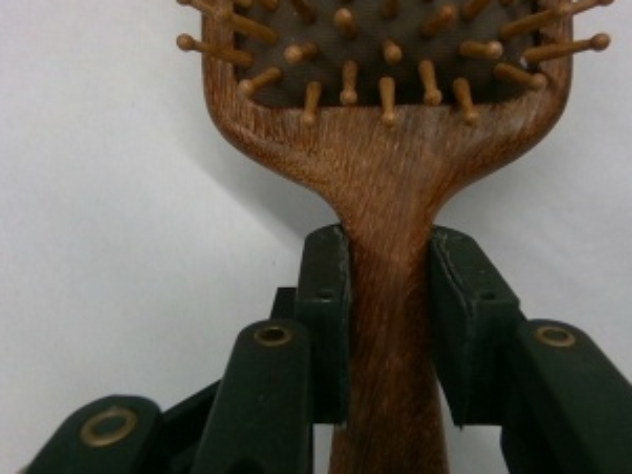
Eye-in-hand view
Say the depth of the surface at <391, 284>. 84mm
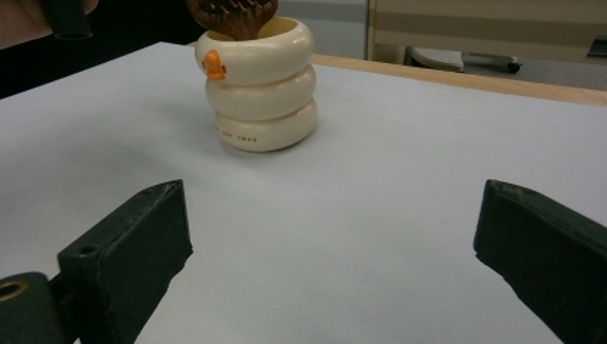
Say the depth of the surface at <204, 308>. 176mm
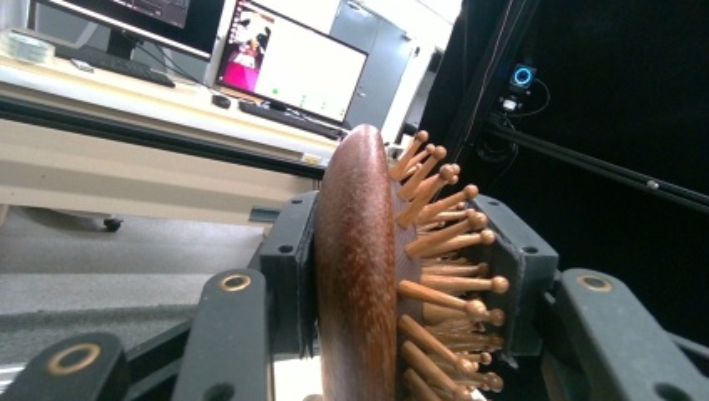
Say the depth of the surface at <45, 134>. 1007mm
